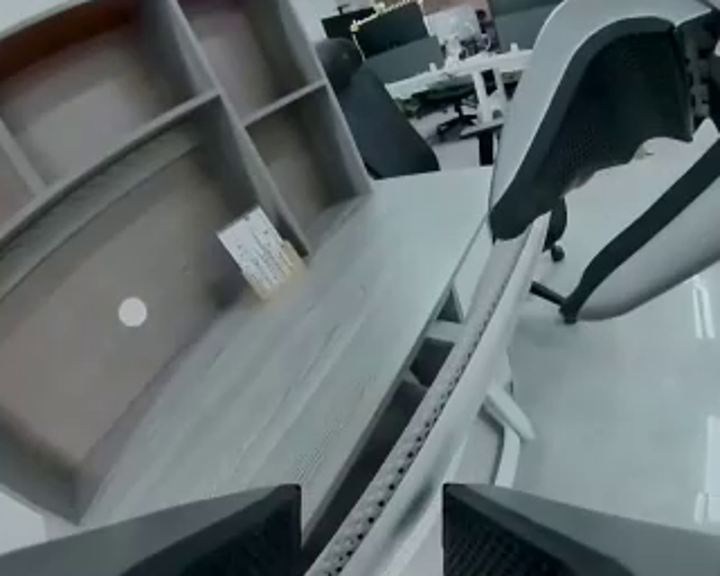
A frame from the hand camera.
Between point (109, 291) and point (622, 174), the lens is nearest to point (109, 291).
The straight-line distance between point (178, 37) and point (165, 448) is 63.9cm.
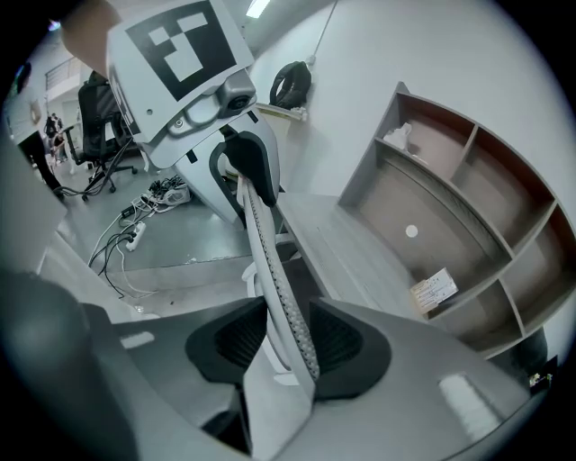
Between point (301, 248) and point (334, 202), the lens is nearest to point (301, 248).
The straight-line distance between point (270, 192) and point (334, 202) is 56.6cm.
